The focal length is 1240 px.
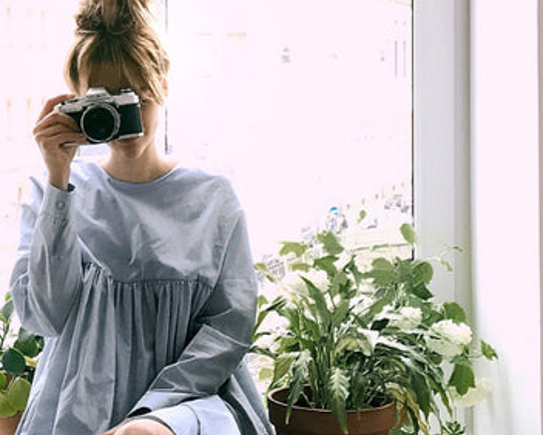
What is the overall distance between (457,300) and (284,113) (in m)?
0.40

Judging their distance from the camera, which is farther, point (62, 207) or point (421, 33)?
point (421, 33)

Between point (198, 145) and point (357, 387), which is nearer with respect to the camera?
point (357, 387)

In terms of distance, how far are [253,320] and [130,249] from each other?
0.67ft

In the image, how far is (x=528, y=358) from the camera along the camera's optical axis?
1723 mm

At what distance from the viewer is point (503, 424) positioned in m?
1.85

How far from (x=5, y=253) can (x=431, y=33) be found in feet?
2.54

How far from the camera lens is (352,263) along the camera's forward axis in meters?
1.80

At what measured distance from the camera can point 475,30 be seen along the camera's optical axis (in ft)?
6.47

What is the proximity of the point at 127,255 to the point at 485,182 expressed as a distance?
556 millimetres

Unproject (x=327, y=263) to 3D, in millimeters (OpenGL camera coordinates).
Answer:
(80, -65, -1794)

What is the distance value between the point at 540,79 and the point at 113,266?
2.08ft

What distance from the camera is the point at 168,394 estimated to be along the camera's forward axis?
1.66 metres

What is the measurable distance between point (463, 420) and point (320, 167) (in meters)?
0.46

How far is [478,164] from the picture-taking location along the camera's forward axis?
1.95 m

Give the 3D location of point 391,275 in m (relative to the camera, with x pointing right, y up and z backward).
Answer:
(0.17, -0.09, -1.86)

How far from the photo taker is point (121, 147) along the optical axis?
180 centimetres

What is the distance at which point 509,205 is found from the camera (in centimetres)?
179

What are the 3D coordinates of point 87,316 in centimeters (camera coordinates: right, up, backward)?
(-26, -14, -175)

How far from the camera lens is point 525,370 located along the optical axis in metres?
1.74
